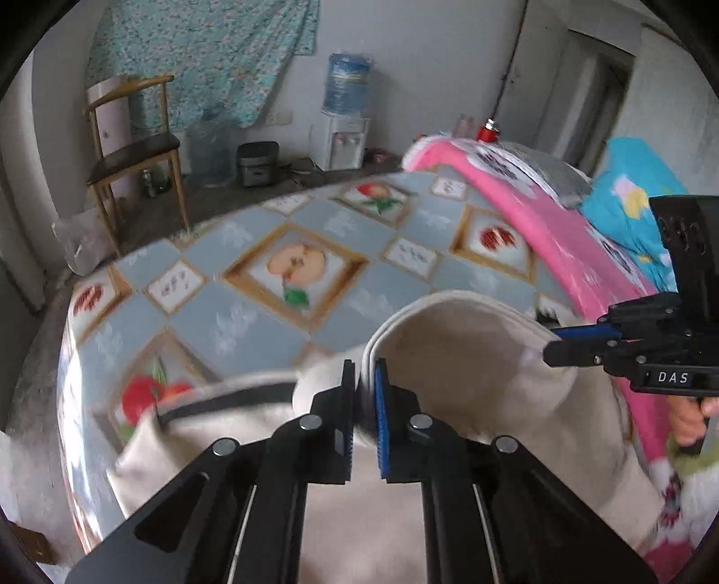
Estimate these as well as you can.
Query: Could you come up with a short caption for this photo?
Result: A gripper takes hold of a cream garment on a fruit-patterned surface.
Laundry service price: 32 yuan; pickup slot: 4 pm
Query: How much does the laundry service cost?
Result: The laundry service costs 32 yuan.
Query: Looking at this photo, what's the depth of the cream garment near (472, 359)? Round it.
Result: The camera's distance to the cream garment near (472, 359) comes out to 18 centimeters.
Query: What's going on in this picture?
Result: Black gripper jaws are holding the edge of a cream garment spread over a fruit-patterned covering, with a second gripper at the right and a chair and water dispenser in the background.
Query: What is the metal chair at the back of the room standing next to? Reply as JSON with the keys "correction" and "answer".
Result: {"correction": "The chair has a wooden frame, not a metal one.", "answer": "It stands by the wall, near a patterned turquoise curtain or cloth."}
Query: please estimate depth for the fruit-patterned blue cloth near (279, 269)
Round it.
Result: The distance between the lens and the fruit-patterned blue cloth near (279, 269) is 30 centimeters.
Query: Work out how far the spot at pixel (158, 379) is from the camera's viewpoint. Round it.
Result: From the viewpoint of this photo, the spot at pixel (158, 379) is 19 centimeters away.
